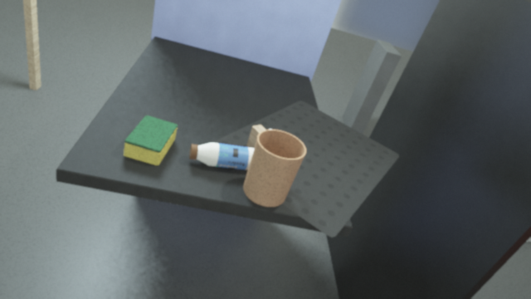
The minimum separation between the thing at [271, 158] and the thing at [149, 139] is 17 cm.
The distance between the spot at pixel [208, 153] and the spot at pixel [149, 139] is 11 cm.
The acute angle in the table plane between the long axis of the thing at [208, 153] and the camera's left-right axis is 10°.
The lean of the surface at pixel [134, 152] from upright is 0°.
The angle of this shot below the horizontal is 32°.
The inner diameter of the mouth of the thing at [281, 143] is 9 cm.
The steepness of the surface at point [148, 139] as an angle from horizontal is 0°.
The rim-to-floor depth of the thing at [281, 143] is 11 cm.
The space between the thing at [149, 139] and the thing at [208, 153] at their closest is 4 cm.
